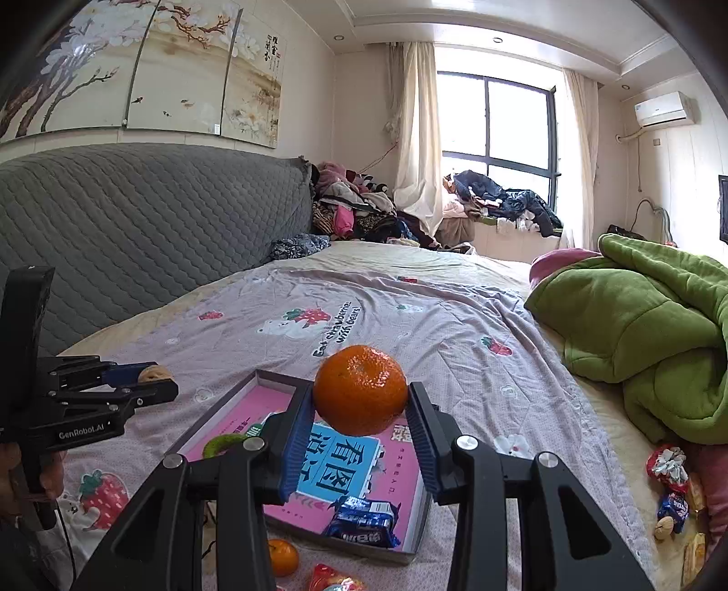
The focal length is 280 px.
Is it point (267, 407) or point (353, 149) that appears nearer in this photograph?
point (267, 407)

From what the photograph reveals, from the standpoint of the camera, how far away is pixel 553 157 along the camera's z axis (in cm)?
239.4

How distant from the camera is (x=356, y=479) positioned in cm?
28.7

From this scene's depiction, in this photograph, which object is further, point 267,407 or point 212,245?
point 212,245

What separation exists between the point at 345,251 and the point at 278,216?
42.8cm

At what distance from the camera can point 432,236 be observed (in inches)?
91.03

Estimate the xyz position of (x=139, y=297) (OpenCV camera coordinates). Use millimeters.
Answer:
(-705, -66, 679)

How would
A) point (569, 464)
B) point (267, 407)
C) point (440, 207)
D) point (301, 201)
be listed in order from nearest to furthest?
point (569, 464), point (267, 407), point (301, 201), point (440, 207)

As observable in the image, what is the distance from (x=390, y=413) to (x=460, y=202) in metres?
2.844

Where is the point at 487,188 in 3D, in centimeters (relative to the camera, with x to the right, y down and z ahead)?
(139.1, -143.1, 262.9)

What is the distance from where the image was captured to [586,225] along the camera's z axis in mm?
1903

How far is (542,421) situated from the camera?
0.353 meters

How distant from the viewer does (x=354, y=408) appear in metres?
0.101

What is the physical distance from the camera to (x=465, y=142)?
273.8 cm

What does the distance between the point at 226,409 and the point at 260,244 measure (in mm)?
1106

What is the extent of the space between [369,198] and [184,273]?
1.627 m
